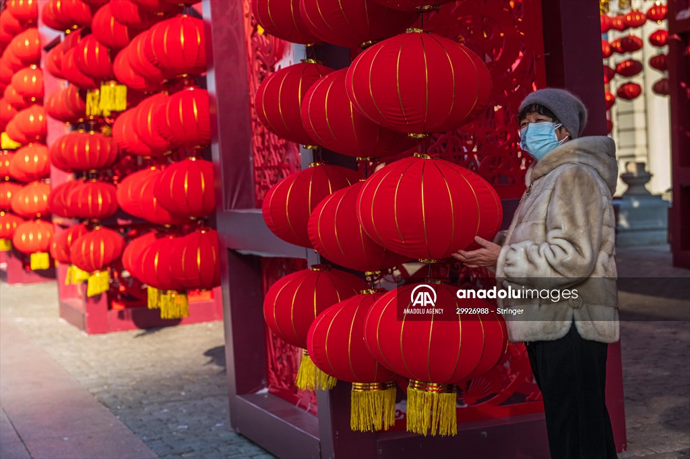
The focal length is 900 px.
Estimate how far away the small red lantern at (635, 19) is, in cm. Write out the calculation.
Opposite edges: (625, 18), (647, 18)
Actual size ≈ 34.2 cm
Apparent size = 647 - 625 = 22 px
Distance = focal length × actual size / apparent size = 900 × 34.2 / 22 = 1399.1 cm
